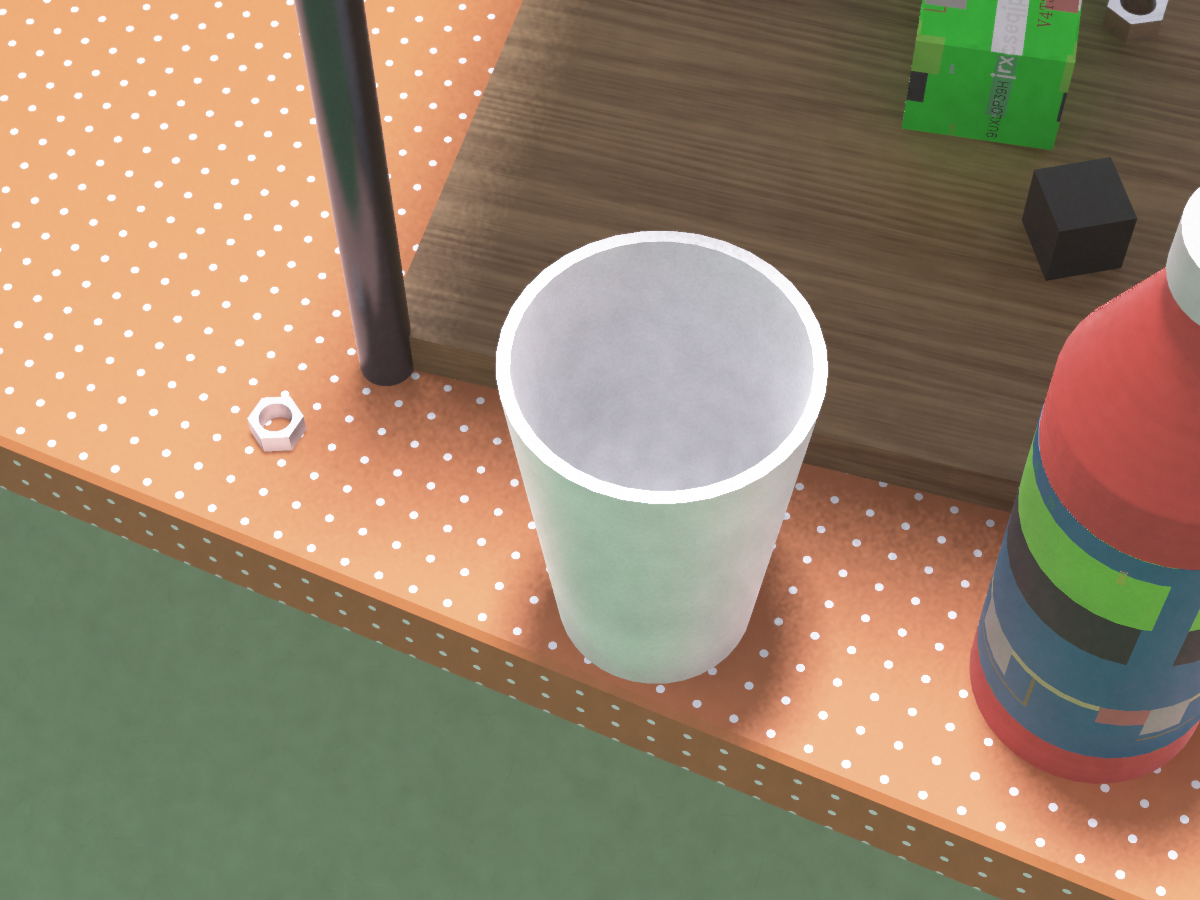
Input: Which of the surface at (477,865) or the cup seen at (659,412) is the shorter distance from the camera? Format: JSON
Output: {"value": "cup seen at (659,412)"}
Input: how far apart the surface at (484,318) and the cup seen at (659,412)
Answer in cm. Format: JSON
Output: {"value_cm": 7.4}
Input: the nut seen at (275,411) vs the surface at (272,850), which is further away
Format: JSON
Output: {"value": "surface at (272,850)"}
